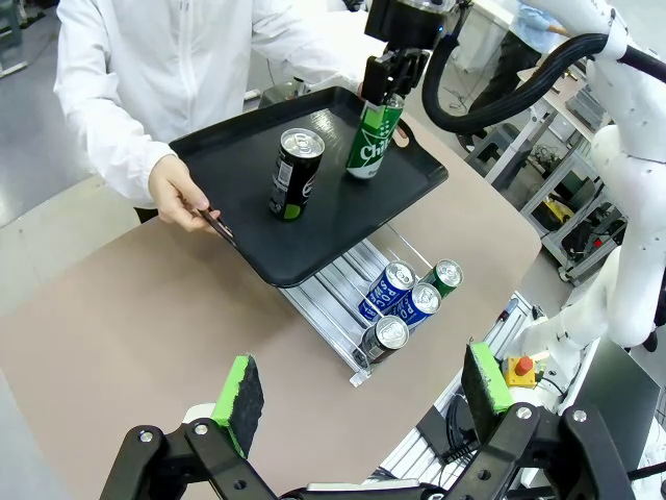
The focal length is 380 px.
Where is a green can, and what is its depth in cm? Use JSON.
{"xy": [380, 120], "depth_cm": 48.5}
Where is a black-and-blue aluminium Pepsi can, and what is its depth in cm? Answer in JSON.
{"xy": [421, 302], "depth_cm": 56.0}
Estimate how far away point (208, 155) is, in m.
0.566
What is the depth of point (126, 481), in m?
0.071
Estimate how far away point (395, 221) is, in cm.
82.6
